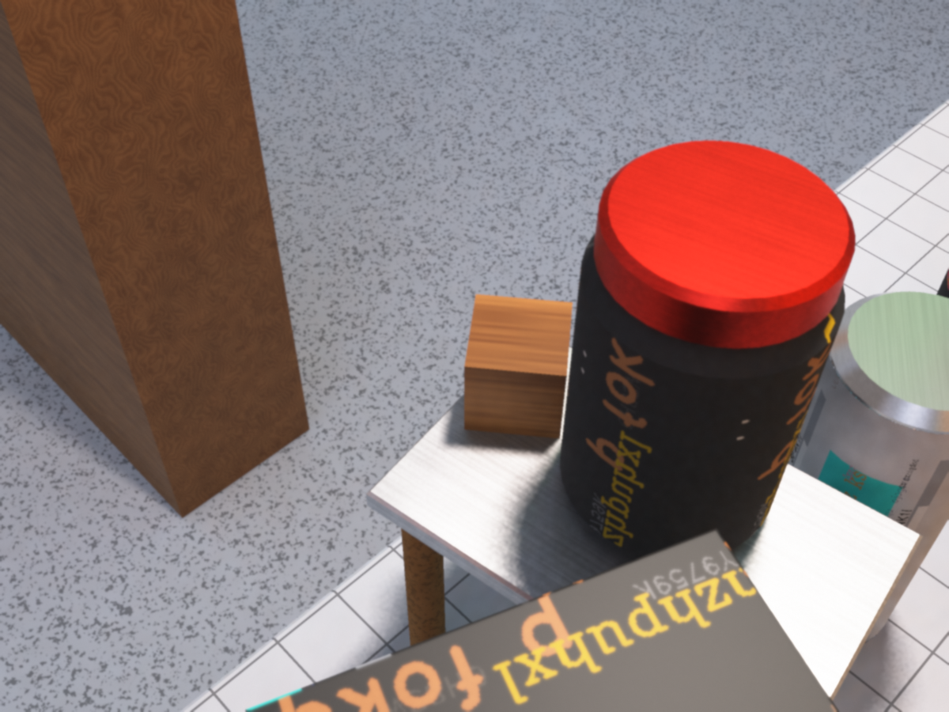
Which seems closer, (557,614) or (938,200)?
(557,614)

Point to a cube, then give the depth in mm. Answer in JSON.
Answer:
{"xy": [516, 365], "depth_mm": 303}

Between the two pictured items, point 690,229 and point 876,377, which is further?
point 876,377

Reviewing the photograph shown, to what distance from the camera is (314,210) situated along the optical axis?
1695 millimetres

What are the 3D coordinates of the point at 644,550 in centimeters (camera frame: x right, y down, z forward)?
(4.5, 5.1, 28.7)

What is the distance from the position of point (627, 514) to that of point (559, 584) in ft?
0.093

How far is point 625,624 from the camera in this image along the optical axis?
0.615 ft

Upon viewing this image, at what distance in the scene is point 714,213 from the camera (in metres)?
0.238

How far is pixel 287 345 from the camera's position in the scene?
1.273 metres

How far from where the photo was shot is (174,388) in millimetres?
1172

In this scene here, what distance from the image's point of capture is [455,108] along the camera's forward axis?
1.875 meters

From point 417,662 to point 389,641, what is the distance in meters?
0.213

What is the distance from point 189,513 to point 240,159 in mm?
477

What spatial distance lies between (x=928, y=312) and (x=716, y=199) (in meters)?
0.107

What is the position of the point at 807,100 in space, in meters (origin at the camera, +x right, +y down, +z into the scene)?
(0.583, -0.447, 1.899)

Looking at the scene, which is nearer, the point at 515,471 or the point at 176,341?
the point at 515,471

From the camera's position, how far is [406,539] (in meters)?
0.317

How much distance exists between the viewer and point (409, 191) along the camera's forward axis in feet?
5.666
